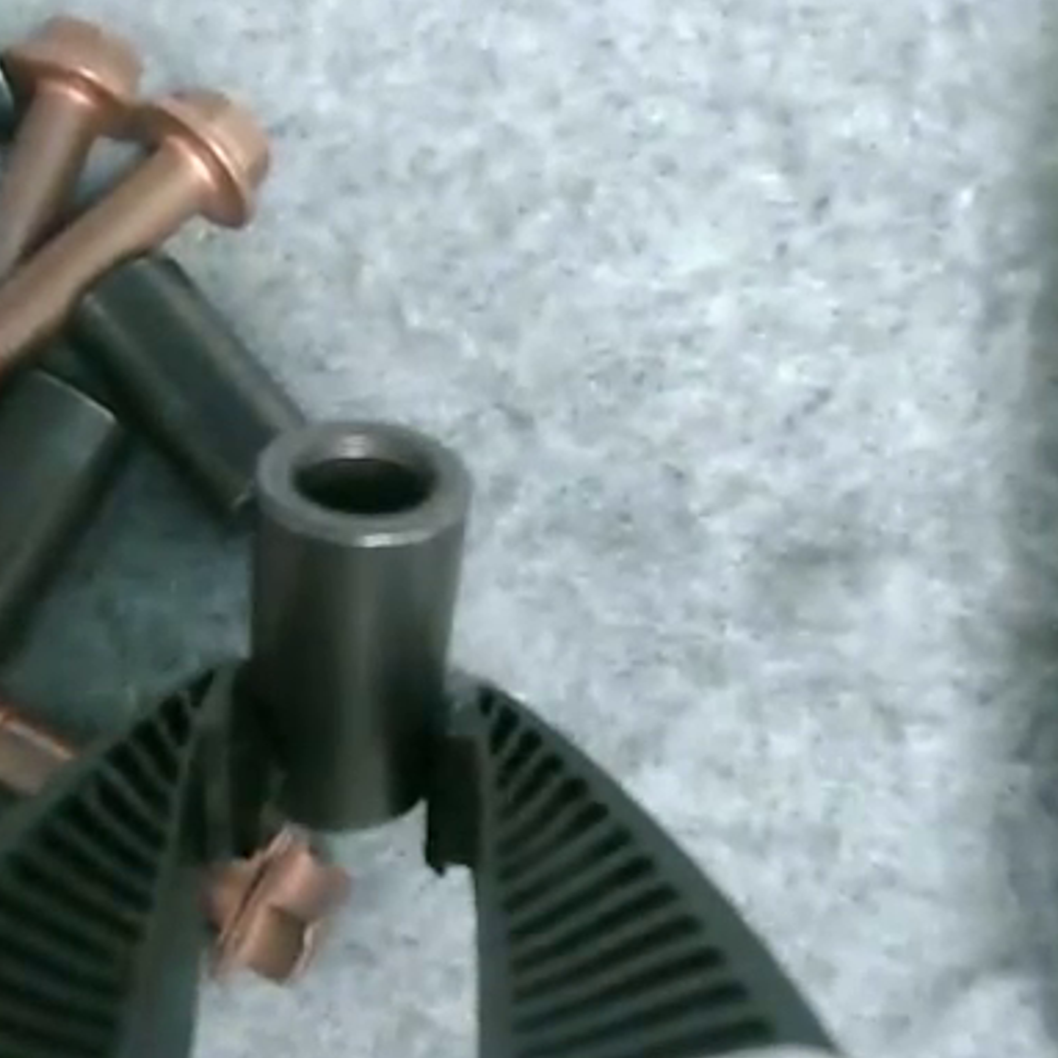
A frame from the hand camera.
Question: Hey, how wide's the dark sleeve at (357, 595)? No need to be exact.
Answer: 2 centimetres

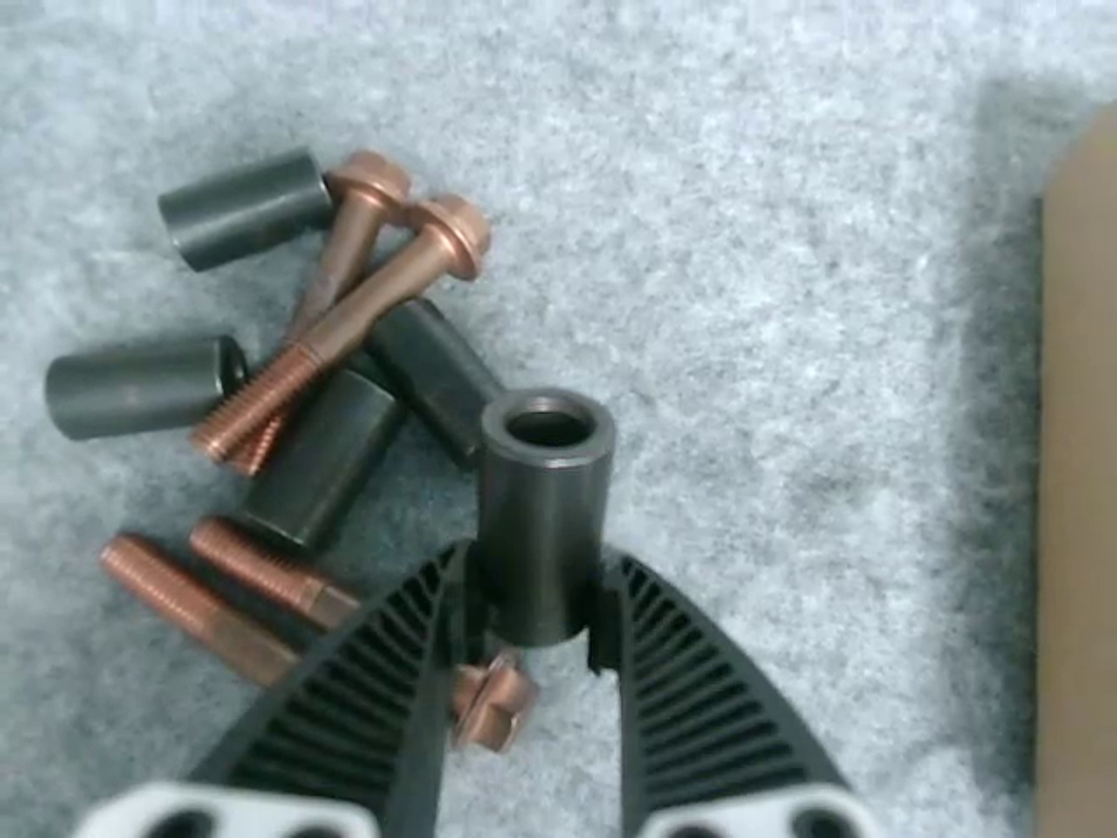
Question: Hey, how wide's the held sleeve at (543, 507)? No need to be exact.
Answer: 2 centimetres

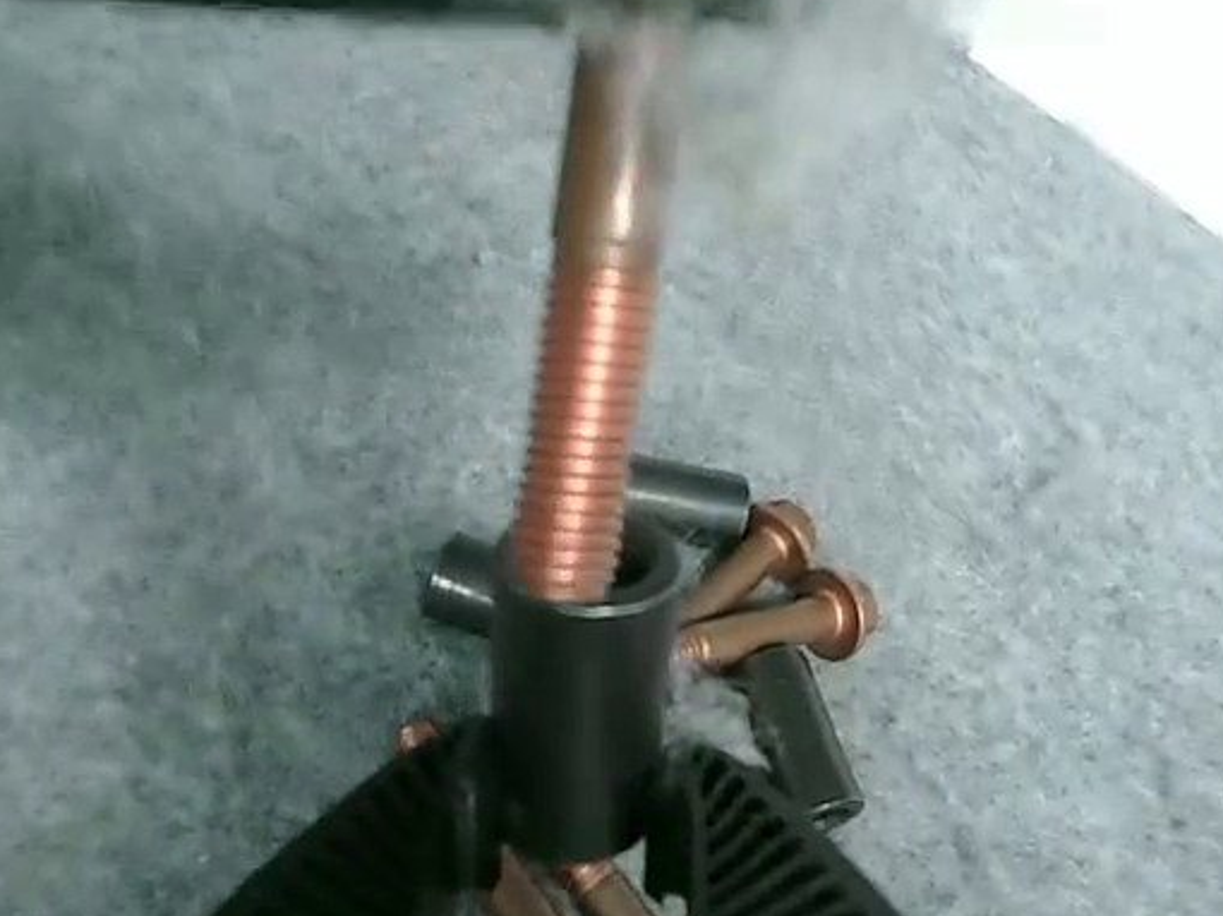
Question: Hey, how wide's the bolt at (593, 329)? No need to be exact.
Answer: 1 centimetre

